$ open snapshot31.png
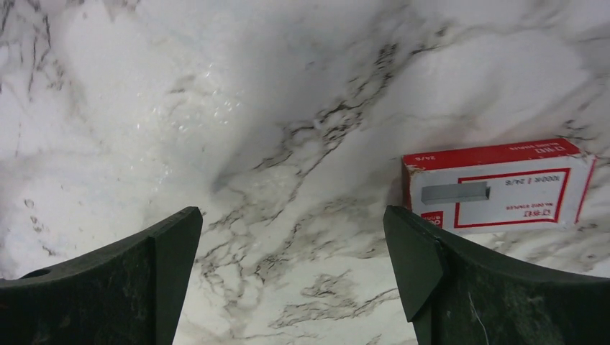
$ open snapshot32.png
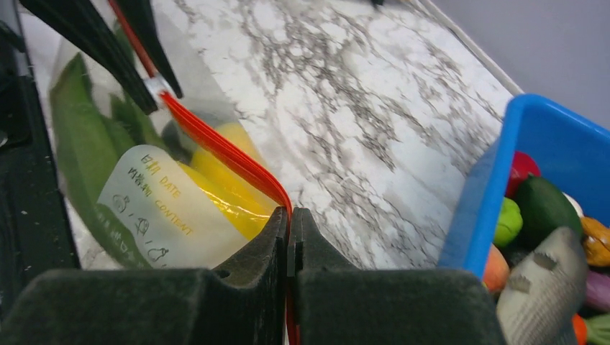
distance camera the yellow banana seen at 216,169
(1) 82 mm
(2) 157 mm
2
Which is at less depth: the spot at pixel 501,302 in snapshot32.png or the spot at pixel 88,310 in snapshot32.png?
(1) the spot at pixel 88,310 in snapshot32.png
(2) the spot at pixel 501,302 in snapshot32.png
1
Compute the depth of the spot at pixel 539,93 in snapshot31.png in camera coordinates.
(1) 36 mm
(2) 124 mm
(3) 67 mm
2
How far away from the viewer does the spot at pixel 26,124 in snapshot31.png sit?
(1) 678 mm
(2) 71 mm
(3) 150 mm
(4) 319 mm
3
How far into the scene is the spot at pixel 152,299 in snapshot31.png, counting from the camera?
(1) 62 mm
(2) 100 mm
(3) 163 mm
2
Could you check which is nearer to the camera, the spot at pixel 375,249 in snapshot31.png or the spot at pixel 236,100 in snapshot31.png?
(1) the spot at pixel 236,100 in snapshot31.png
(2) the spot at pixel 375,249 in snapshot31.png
1
